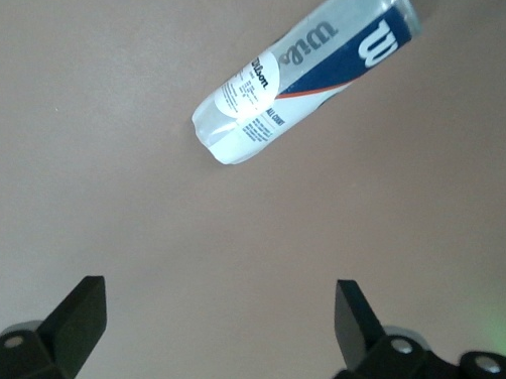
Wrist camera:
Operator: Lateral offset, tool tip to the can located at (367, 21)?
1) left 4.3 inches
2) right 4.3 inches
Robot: 2
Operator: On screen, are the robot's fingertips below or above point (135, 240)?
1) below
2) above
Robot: 1
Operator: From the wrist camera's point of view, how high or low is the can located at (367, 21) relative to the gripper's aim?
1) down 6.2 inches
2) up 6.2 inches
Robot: 2
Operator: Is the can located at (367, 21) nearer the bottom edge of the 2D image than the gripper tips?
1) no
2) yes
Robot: 1
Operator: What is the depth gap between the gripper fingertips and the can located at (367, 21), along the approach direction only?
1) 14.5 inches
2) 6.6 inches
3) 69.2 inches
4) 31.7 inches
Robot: 2
